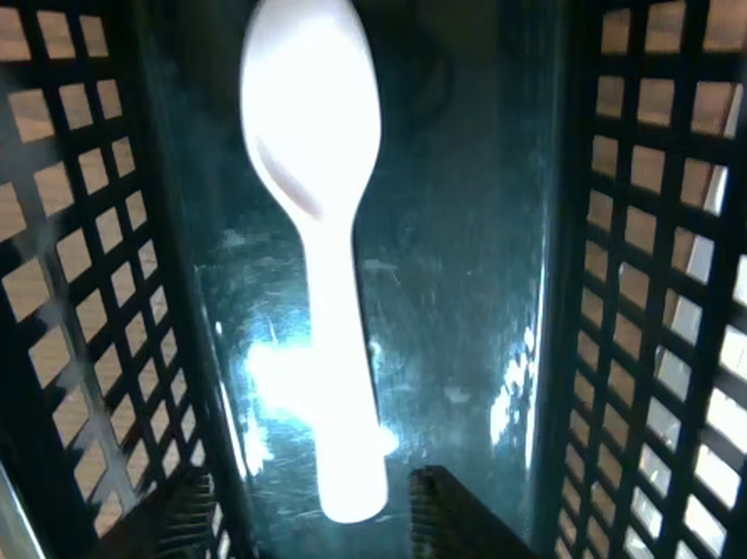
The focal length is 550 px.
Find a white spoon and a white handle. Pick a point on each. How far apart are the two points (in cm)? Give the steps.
White spoon: pixel (307, 81), depth ~ 12.8 cm
White handle: pixel (352, 476), depth ~ 18.4 cm
Gap in the image plane ~ 11.2 cm
Depth gap = 18.4 - 12.8 = 5.6 cm
Total distance = sqrt(gap in the image plane**2 + depth gap**2) = sqrt(11.2**2 + 5.6**2) = 12.5 cm
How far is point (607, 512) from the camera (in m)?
0.138
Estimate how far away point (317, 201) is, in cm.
14.1
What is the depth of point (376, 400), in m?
0.172
